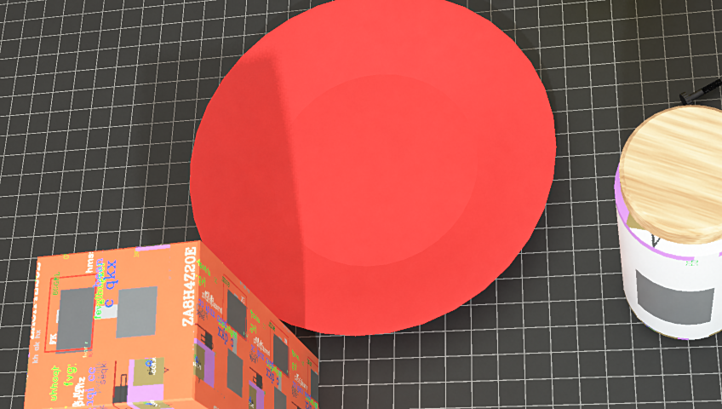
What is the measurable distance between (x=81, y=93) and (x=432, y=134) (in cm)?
22.9

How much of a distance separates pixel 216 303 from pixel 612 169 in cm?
26.1

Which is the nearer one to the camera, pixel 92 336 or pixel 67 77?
pixel 92 336

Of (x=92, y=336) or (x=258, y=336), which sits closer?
(x=92, y=336)

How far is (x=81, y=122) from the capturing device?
0.752 m

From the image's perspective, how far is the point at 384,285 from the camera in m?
0.656

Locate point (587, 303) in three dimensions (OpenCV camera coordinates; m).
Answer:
(0.119, 0.052, 0.636)

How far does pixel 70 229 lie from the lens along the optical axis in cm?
72.5

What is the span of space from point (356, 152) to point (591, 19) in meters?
0.156

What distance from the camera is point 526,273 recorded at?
2.133ft

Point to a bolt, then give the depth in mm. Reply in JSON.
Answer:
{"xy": [699, 93], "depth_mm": 659}

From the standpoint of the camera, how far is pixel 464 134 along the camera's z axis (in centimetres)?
68.5

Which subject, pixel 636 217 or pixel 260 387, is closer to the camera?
pixel 636 217

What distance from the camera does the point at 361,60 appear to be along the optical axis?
71.4cm

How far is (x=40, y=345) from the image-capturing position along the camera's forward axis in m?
0.487

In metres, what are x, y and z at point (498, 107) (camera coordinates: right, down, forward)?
(0.077, -0.054, 0.678)

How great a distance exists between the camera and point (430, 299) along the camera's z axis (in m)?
0.638

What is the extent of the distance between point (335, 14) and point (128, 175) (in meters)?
0.158
